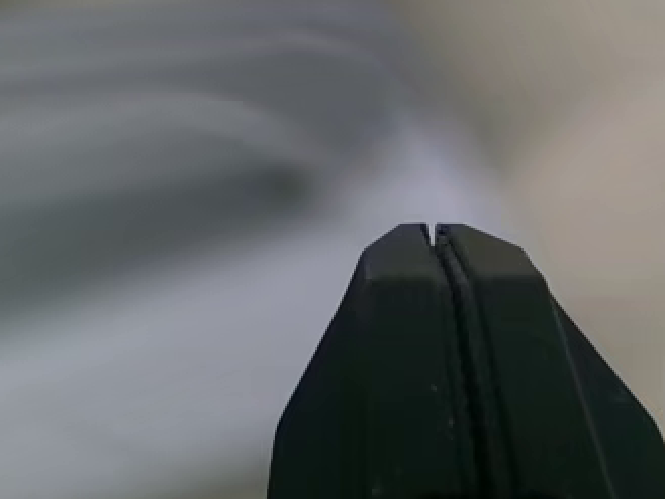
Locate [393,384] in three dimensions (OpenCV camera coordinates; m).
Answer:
(0.005, 0.011, 0.066)

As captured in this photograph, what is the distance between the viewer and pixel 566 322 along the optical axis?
7.4cm

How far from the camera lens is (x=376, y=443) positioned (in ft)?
0.20

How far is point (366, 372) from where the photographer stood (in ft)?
0.22

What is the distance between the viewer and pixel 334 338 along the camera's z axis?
0.246 feet

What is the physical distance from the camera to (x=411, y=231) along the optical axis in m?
0.10

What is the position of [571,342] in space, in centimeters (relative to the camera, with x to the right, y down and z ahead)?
(2.1, 0.8, 7.2)

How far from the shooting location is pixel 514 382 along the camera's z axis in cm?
6.6

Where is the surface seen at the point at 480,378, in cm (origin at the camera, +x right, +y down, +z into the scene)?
(1.2, 1.1, 6.7)

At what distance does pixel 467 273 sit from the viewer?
77 mm

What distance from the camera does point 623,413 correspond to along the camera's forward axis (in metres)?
0.07

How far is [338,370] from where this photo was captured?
7.0 centimetres
